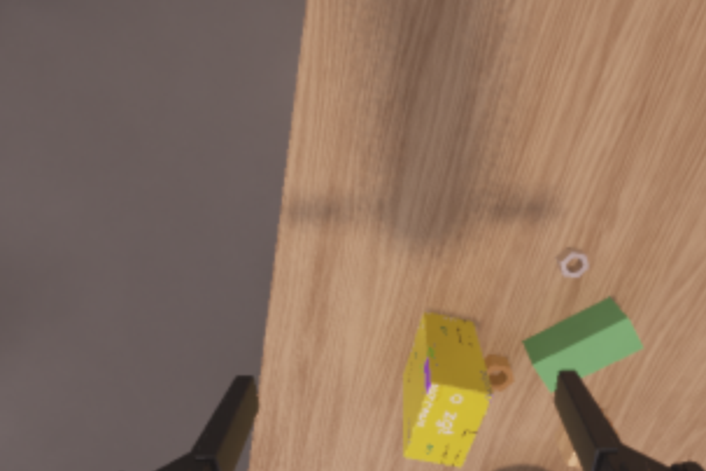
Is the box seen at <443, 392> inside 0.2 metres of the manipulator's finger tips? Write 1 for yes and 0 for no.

1

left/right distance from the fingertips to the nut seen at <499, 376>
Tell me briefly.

Roughly 0.080 metres right.

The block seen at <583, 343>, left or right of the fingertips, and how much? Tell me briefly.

0.133 metres right or so.

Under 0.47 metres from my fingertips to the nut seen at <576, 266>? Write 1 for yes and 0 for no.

1

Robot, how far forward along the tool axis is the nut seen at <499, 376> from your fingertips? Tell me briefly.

0.158 metres along the approach axis.

